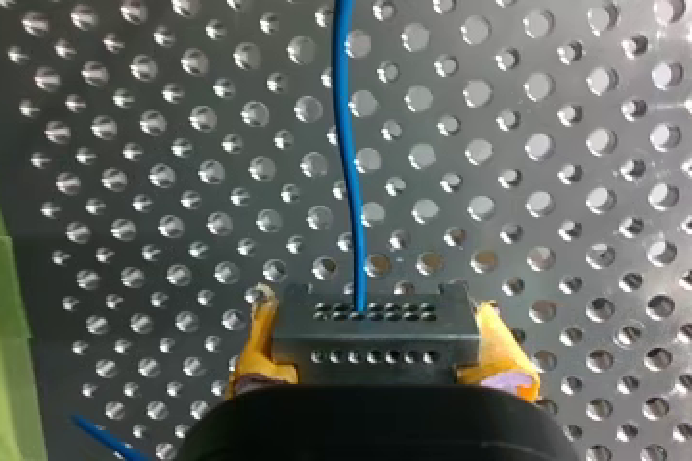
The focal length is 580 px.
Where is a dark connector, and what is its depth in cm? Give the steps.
Location: (371, 333)
Edges: (273, 334), (477, 334)
Apparent span = 477 - 273 = 204 px
True span ≈ 4.0 cm
Distance from the camera = focal length × true span / apparent span = 580 × 4.0 / 204 = 11.4 cm
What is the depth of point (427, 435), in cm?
7.8
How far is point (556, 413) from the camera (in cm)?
22.3
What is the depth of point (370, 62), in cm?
20.2
